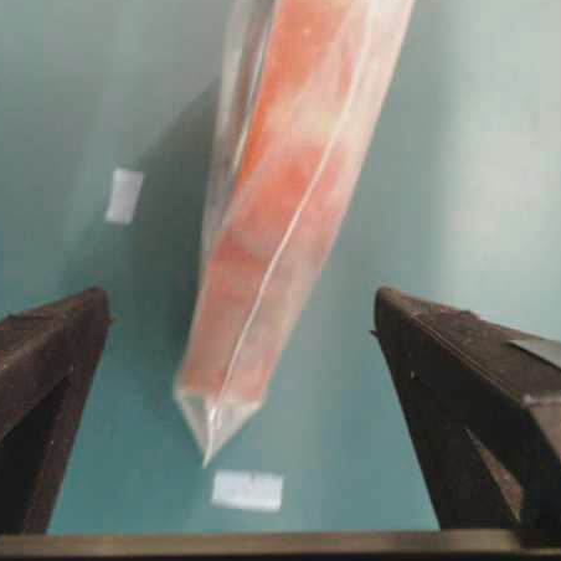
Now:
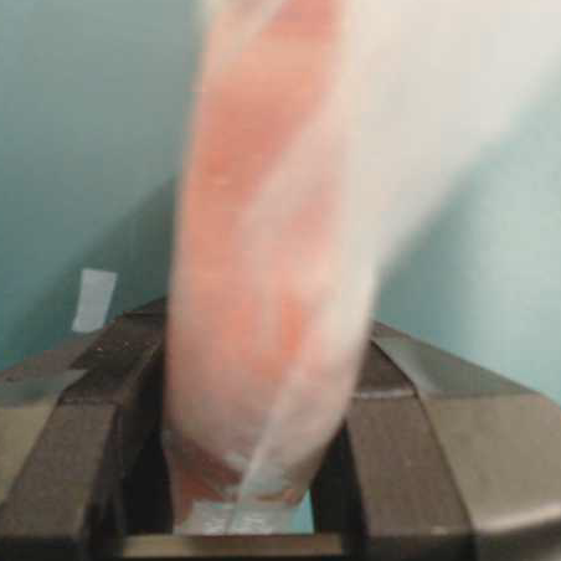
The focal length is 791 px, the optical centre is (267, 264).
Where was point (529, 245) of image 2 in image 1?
[502, 178]
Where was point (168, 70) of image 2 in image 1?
[202, 10]
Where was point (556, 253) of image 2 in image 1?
[525, 186]
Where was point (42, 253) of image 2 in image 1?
[90, 158]
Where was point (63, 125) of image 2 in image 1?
[111, 51]
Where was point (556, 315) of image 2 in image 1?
[521, 238]
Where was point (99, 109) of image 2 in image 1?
[142, 40]
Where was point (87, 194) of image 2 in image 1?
[129, 110]
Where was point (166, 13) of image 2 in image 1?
out of view
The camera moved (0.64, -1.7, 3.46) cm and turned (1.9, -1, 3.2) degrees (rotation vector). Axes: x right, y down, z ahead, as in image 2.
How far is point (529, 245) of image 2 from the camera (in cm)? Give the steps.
Same point in image 1: (502, 178)
Lens distortion: small
Without the rotation = (502, 178) rotated by (-1.9, 1, -3.2) degrees = (512, 191)
Shift in y = 191 − 245 = -54 px
Pixels from centre = 191 − 264 = -73 px
Depth = (focal length × move down − pixels from centre × move ahead) / shift = (791 × (-1.7) − (-73) × 3.46) / (-54) = (-1344.7 − (-252.58)) / (-54) = -1092.12 / (-54) = 20.2 cm
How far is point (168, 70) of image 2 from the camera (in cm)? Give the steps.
Same point in image 1: (202, 10)
Lens distortion: small
Without the rotation = (202, 10) rotated by (-1.9, 1, -3.2) degrees = (203, 43)
Shift in x = 203 − 168 = 35 px
Pixels from centre = 203 − 267 = -64 px
Depth = (focal length × move right − pixels from centre × move ahead) / shift = (791 × 0.64 − (-64) × 3.46) / 35 = (506.24 − (-221.44)) / 35 = 727.68 / 35 = 20.8 cm
